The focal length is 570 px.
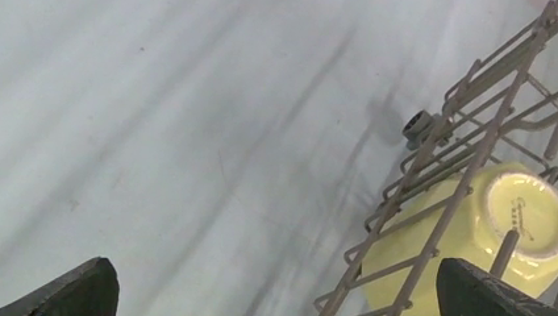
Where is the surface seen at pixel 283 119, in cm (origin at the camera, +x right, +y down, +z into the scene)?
(0.3, -2.8, 43.3)

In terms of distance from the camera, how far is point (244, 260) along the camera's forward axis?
1.222 feet

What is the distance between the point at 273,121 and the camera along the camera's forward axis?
42.8 centimetres

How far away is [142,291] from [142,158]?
0.089m

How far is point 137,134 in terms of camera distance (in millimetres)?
382

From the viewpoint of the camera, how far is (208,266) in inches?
14.23

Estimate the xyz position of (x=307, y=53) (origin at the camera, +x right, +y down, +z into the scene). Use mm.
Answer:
(23, -84, 470)

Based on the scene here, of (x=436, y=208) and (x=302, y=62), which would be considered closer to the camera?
(x=436, y=208)

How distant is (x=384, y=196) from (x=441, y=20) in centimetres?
21.4

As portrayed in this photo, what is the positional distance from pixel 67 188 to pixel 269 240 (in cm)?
13.4

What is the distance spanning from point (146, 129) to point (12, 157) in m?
0.086

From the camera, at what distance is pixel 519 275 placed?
255mm

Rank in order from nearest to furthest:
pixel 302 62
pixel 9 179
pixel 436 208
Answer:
pixel 436 208 < pixel 9 179 < pixel 302 62

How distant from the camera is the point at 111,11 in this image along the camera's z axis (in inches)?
16.35

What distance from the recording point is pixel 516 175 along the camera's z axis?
27.3cm

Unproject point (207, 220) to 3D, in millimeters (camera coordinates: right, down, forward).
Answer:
(-48, 42, 375)

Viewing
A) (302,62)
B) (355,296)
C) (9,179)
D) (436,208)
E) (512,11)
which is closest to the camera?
(436,208)

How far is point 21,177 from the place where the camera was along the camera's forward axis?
341 millimetres

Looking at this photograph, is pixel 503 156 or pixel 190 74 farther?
pixel 503 156

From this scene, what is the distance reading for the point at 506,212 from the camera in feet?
0.864

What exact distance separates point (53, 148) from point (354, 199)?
0.214 metres

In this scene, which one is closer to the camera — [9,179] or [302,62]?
[9,179]

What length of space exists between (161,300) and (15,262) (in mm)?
87
